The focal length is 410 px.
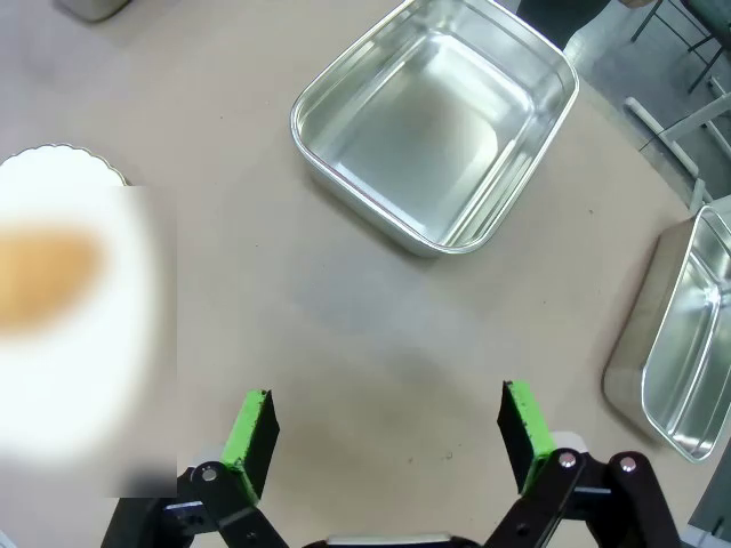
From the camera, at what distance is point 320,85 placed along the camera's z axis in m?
0.209

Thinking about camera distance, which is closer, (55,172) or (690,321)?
(55,172)

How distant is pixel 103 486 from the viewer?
21.4cm

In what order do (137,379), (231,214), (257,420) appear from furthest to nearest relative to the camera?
(231,214) → (137,379) → (257,420)

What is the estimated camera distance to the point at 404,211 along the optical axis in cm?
26.1

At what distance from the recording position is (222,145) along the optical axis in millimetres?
253

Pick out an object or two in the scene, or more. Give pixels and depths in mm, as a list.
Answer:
- empty steel container (441,137): 272 mm
- bread (46,274): 197 mm

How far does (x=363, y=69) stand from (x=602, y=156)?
208 millimetres

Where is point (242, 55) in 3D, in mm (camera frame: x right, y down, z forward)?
(-91, -168, 263)

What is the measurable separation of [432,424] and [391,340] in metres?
0.060

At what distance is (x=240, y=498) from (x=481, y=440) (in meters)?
0.206

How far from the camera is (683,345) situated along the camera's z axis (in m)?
0.287

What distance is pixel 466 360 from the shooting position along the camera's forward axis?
0.257 metres

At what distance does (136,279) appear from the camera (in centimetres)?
22.2

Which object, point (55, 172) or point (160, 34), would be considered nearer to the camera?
point (55, 172)

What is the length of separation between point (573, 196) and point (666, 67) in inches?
81.47

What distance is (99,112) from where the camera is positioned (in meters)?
0.243

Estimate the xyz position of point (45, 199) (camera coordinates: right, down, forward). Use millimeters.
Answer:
(-225, -58, 222)
